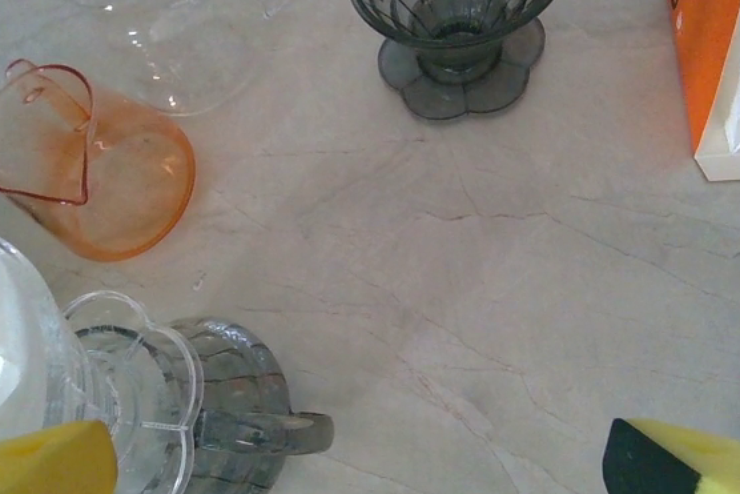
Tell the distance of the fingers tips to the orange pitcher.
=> 0.341 meters.
